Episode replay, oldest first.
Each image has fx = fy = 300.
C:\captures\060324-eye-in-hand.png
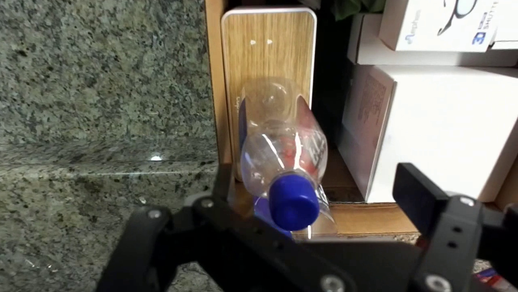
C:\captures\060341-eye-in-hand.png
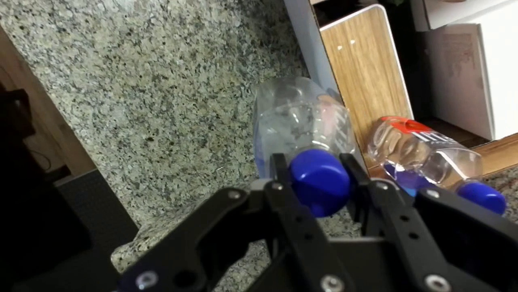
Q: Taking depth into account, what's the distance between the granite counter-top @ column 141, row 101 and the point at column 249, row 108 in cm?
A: 20.4 cm.
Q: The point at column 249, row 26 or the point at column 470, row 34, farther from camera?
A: The point at column 249, row 26.
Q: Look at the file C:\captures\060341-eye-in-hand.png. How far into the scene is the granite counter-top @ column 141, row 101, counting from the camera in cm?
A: 55.6 cm.
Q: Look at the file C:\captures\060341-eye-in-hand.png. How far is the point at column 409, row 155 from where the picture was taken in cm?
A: 32.2 cm.
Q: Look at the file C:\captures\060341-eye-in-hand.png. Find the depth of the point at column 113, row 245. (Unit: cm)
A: 168.1 cm.
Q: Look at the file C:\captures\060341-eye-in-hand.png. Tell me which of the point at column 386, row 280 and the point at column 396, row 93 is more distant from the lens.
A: The point at column 396, row 93.
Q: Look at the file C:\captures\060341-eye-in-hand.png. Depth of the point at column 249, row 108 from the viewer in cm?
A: 56.5 cm.
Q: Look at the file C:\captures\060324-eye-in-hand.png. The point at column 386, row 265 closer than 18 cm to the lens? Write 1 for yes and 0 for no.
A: 1
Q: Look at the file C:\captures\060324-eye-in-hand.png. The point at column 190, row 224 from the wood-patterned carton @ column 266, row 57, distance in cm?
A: 23.4 cm.
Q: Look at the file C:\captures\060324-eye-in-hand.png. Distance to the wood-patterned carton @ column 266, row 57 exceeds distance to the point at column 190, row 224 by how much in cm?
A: 19.6 cm.
